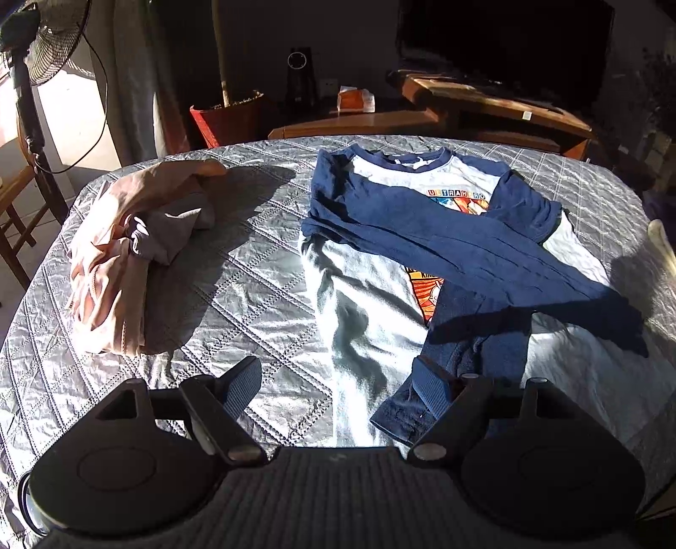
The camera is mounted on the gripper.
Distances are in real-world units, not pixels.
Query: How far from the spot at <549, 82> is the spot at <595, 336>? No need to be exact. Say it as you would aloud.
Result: One thousand two hundred ninety-four millimetres
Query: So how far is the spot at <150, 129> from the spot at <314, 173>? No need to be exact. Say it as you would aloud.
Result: Eight hundred twenty-one millimetres
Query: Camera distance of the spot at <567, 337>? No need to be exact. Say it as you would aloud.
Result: Two hundred forty-nine millimetres
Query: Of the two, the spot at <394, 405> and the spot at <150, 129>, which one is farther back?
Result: The spot at <150, 129>
